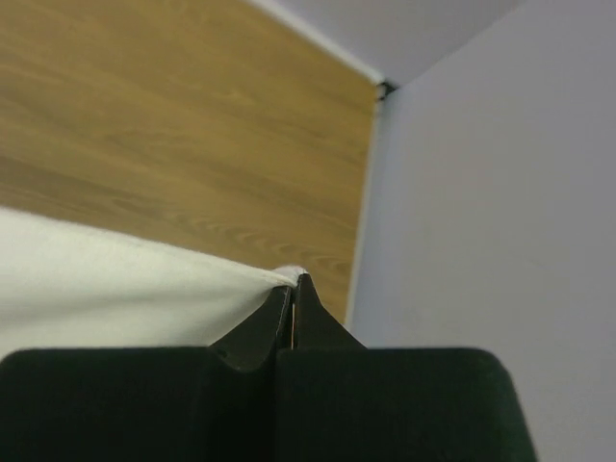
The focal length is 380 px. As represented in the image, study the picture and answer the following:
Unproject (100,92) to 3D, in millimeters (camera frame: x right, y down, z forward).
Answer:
(-201, -134, 358)

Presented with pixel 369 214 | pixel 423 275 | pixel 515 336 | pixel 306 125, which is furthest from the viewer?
pixel 369 214

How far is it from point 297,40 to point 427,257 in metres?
0.33

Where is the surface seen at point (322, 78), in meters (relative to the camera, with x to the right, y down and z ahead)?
(0.017, -0.212, 0.517)

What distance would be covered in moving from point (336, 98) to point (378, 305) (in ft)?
0.94

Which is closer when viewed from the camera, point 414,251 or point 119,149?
point 119,149

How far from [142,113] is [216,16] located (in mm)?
162

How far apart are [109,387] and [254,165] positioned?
0.41 m

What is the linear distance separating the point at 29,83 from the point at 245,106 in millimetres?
207

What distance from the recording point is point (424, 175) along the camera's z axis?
19.48 inches

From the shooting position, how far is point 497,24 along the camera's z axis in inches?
18.13

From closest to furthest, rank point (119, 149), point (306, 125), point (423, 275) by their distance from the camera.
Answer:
1. point (119, 149)
2. point (423, 275)
3. point (306, 125)

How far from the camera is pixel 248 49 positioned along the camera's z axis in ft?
1.51

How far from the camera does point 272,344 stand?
0.08 metres

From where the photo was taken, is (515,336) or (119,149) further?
(119,149)

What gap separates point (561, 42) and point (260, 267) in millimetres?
387

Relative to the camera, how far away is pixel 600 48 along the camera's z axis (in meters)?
0.34

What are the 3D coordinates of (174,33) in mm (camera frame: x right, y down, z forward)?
(-149, -220, 411)

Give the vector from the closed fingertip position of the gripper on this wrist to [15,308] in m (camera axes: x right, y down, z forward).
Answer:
(-0.141, 0.018, 0.037)

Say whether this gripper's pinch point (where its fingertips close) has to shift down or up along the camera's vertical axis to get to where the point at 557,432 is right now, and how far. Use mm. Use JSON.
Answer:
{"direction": "down", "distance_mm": 131}

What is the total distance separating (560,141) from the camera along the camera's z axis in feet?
1.15

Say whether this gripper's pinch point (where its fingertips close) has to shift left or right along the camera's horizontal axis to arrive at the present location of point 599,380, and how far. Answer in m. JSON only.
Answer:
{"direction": "right", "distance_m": 0.215}

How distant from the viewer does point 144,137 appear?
0.37 metres

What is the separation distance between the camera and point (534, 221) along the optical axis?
1.142 ft

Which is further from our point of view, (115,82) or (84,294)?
(115,82)

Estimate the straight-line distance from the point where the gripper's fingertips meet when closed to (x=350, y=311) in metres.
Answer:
0.33

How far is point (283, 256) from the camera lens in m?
0.43
